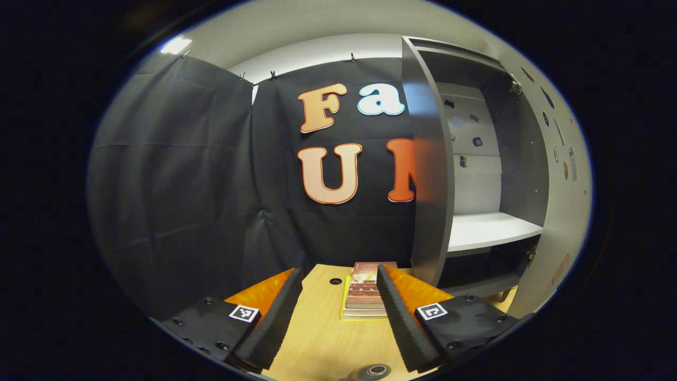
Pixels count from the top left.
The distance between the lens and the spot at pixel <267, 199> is 857mm.
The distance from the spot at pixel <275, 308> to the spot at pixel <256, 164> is 925mm.
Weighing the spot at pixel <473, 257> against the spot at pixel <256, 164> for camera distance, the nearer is the spot at pixel <473, 257>.
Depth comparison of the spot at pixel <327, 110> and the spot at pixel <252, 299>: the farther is the spot at pixel <327, 110>.
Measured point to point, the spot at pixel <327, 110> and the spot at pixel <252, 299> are 890mm apart.
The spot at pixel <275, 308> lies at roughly 73mm from the camera.
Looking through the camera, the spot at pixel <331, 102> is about 788mm away.
